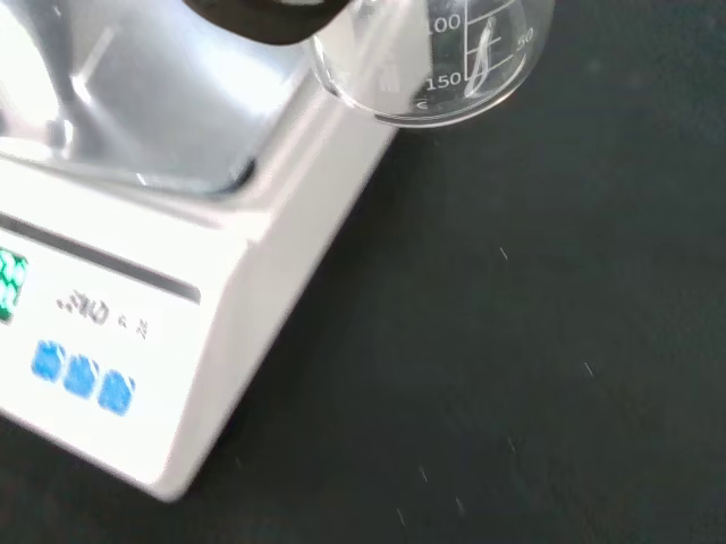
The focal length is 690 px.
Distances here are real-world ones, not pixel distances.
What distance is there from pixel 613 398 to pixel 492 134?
0.139 meters

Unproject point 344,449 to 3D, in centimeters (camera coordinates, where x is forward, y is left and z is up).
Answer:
(25.2, 0.8, -6.4)

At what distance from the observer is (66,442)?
243 mm

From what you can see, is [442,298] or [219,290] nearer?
[219,290]

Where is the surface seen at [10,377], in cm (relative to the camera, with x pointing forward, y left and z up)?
(25.5, 12.9, -3.8)

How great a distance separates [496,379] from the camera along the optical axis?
26.0cm

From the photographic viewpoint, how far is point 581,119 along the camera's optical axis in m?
0.329

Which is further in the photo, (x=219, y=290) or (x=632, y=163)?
(x=632, y=163)

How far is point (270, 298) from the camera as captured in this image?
264 millimetres

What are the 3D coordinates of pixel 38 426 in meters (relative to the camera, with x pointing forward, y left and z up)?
(0.248, 0.116, -0.055)

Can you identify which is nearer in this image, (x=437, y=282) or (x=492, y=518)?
(x=492, y=518)

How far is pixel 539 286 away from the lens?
28.1cm

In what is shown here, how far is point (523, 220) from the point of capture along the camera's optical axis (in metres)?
0.300

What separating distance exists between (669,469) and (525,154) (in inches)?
5.93

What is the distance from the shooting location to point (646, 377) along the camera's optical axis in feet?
0.837

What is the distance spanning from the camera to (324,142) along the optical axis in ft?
0.892

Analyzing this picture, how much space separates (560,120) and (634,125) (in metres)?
0.033

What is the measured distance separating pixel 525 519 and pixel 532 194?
141 mm

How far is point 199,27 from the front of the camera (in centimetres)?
28.3

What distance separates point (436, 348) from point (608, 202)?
10.3 centimetres

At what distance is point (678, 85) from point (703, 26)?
45 mm
